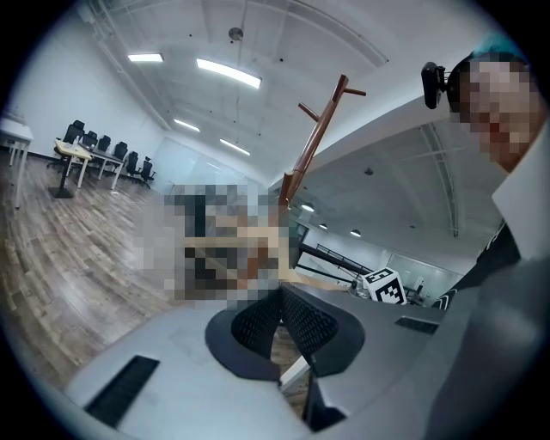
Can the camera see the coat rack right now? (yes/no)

yes

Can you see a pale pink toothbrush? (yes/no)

no

